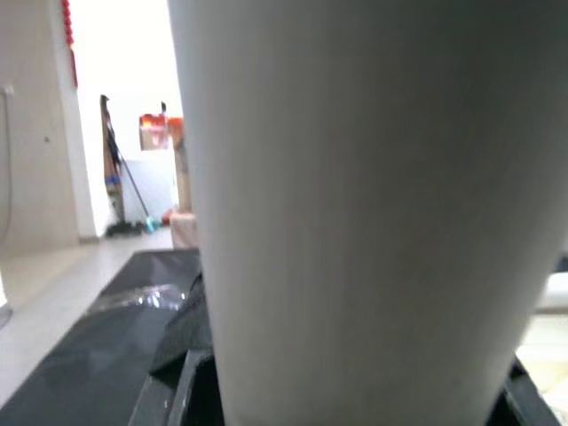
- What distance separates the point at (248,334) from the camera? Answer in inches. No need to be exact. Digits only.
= 2
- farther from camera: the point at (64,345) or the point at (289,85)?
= point at (64,345)
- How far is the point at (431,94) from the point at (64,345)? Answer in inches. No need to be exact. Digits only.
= 16
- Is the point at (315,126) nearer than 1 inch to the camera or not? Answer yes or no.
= No
